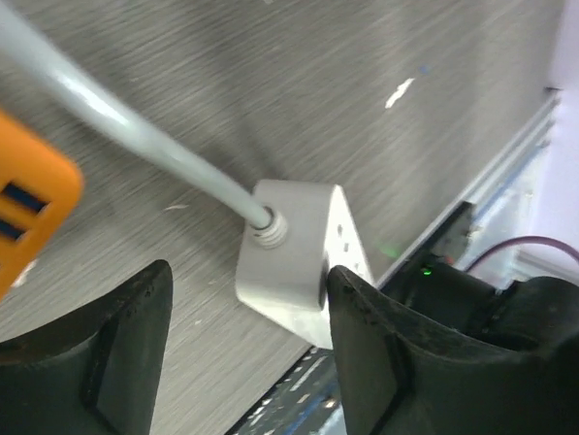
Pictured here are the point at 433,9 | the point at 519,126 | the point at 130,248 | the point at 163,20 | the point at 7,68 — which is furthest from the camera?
the point at 519,126

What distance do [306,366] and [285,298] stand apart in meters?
0.20

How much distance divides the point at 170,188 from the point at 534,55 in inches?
16.00

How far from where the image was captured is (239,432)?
291 mm

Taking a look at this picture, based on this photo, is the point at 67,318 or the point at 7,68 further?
the point at 7,68

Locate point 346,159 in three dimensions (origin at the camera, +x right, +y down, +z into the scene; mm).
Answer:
(34, -35, 259)

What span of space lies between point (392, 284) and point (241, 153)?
0.754 feet

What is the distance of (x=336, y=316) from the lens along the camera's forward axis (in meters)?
0.13

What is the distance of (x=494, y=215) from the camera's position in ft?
1.70

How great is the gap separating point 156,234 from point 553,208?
0.61 metres

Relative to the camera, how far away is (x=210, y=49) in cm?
16.3

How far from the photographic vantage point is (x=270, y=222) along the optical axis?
0.483ft

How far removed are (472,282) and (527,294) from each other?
4.4 cm

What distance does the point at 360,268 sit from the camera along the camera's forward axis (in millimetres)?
201

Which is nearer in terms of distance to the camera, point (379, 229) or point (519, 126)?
point (379, 229)

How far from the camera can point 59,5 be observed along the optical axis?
11.9 centimetres

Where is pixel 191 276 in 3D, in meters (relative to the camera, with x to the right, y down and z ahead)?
(-0.048, 0.029, 0.201)

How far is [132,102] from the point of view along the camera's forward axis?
5.80 inches

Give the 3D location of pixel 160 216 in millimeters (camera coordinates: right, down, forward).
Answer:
(-55, -1, 175)

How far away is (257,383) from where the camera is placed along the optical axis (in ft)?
0.93

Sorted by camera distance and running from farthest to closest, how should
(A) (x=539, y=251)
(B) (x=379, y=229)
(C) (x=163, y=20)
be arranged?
(A) (x=539, y=251)
(B) (x=379, y=229)
(C) (x=163, y=20)

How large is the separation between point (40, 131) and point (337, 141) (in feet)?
0.52

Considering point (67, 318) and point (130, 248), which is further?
point (130, 248)
